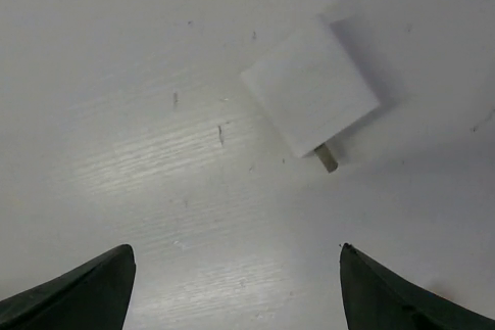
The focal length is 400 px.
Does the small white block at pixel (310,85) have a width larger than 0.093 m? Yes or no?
no
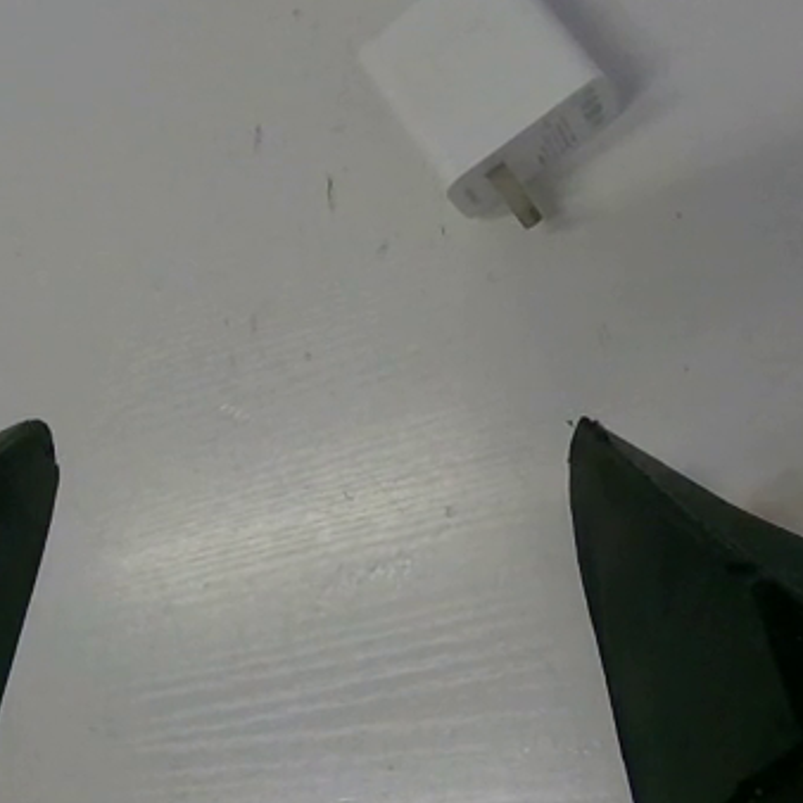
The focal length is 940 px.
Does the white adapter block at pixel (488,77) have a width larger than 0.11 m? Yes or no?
no
